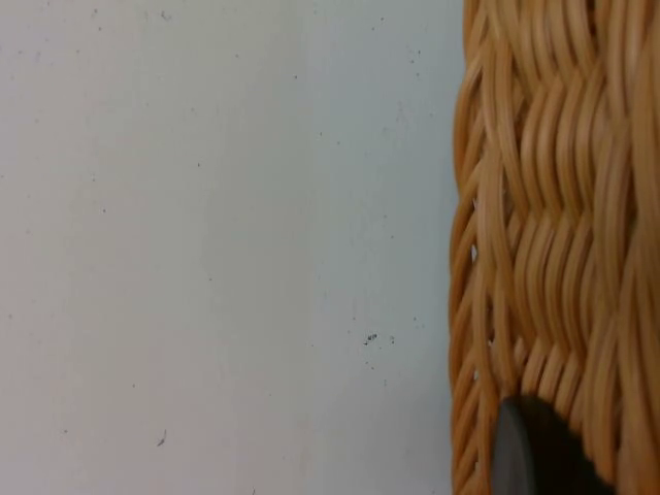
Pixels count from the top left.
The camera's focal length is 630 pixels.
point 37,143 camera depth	20cm
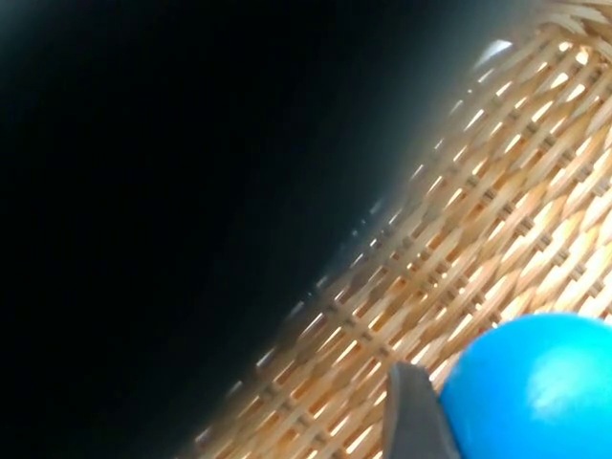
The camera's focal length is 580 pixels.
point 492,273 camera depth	27cm
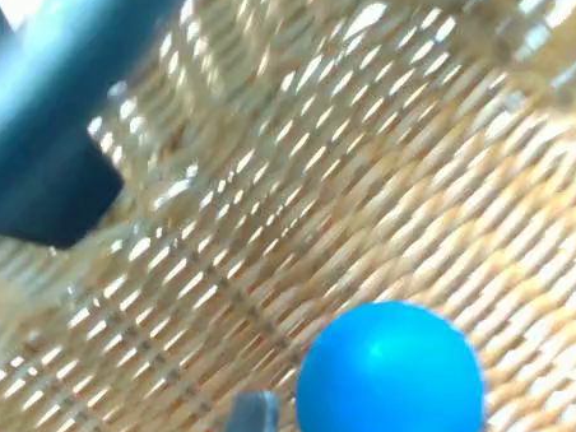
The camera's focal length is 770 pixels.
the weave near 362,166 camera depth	24cm
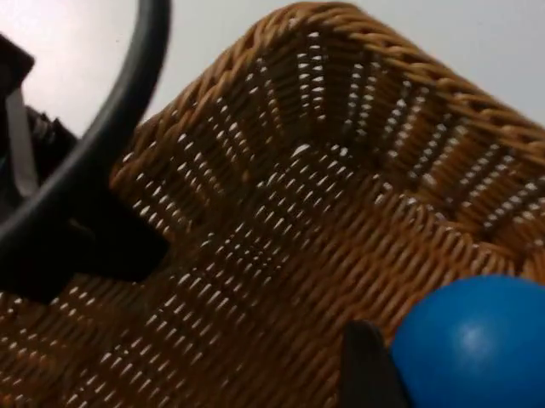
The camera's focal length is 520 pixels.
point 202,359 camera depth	29cm
